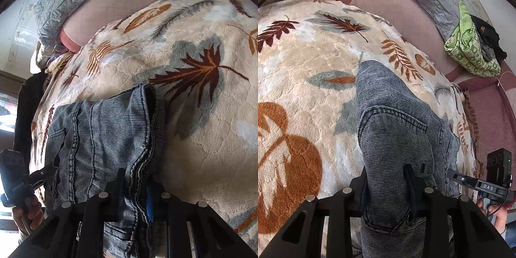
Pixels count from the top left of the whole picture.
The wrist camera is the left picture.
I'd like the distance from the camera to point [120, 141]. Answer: Approximately 11.4 centimetres.
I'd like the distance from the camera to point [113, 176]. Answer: Approximately 11.7 centimetres.
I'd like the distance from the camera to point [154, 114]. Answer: Approximately 11.0 centimetres.
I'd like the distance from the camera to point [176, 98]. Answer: Approximately 12.5 centimetres.
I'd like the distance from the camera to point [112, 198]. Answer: Approximately 7.4 centimetres.
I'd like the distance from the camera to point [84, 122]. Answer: Approximately 14.6 centimetres.
